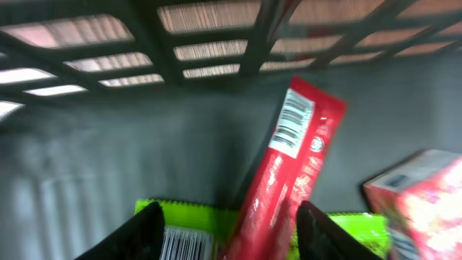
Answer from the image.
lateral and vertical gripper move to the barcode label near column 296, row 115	3.4 centimetres right, then 2.6 centimetres up
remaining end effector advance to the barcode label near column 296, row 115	4.1 centimetres
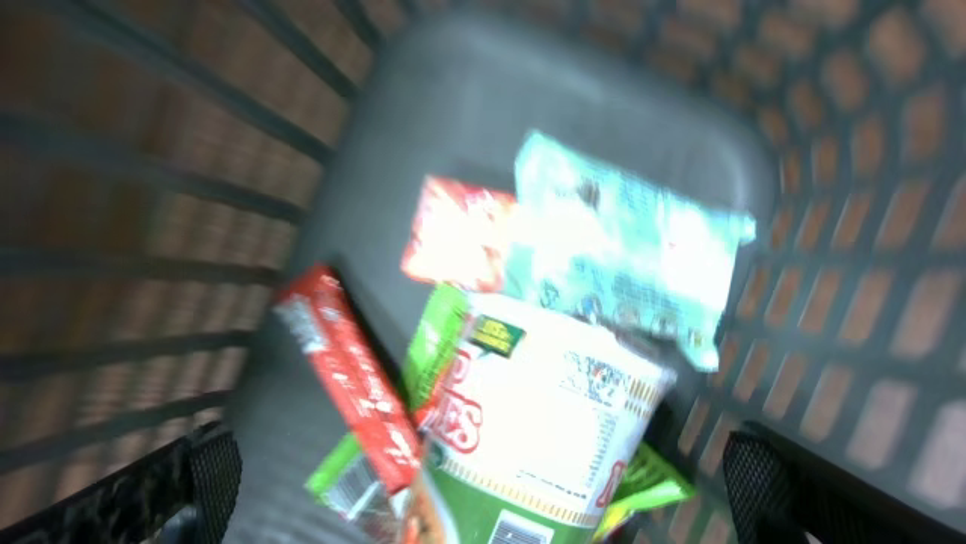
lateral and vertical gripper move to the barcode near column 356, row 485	6.6 centimetres left, then 14.0 centimetres down
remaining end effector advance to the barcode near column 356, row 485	11.0 centimetres
